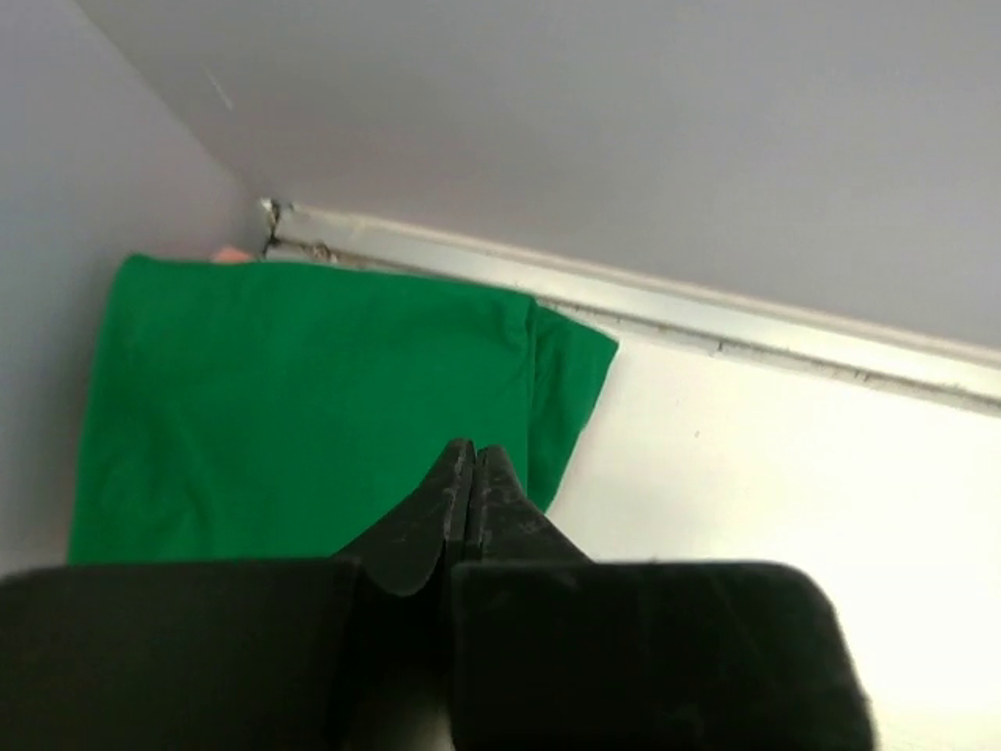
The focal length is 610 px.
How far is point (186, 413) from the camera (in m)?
0.30
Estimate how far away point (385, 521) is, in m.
0.09
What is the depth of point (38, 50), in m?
0.26
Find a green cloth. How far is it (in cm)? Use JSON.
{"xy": [272, 406], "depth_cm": 30.4}
